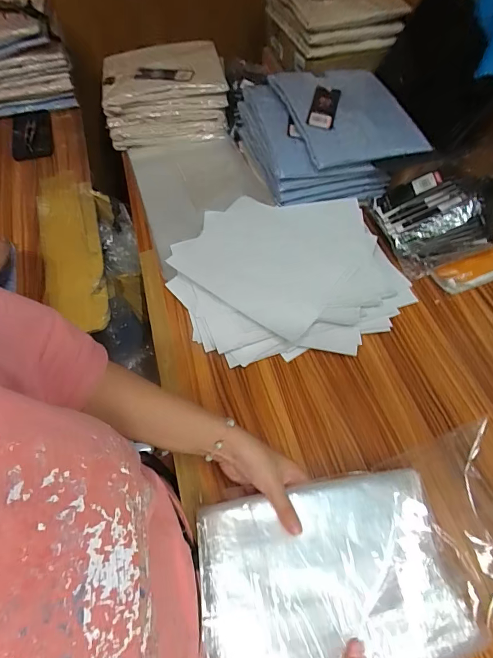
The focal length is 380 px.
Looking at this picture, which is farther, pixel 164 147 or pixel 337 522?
pixel 164 147

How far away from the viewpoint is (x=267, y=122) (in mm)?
704

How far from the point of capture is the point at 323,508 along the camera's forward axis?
1.361 feet

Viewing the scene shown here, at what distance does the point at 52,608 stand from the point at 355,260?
0.58 meters

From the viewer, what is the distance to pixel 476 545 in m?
0.44

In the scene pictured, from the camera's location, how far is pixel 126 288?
0.70 meters

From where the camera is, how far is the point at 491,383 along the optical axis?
56.5cm

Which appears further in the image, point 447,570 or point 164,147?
point 164,147

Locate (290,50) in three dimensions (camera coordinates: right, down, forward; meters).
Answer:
(0.100, -0.629, 0.860)

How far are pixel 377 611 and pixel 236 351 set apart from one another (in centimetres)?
33.7

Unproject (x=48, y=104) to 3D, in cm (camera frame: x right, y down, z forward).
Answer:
(-47.7, -54.1, 91.7)

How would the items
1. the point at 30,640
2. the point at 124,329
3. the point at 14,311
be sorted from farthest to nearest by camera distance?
the point at 124,329, the point at 14,311, the point at 30,640

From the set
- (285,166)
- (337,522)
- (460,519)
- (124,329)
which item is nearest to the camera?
(337,522)

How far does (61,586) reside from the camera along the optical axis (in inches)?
6.87

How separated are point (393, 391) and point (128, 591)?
0.46 m

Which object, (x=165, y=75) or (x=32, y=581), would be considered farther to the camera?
(x=165, y=75)

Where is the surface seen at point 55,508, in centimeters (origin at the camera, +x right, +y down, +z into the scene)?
(-9.2, 8.6, 18.2)

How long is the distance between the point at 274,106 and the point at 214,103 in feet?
0.56

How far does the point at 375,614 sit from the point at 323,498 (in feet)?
0.36

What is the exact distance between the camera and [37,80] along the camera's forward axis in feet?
2.86

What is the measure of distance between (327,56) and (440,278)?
0.52 metres

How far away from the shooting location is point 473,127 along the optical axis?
0.91 m

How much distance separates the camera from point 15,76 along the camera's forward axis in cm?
85.1
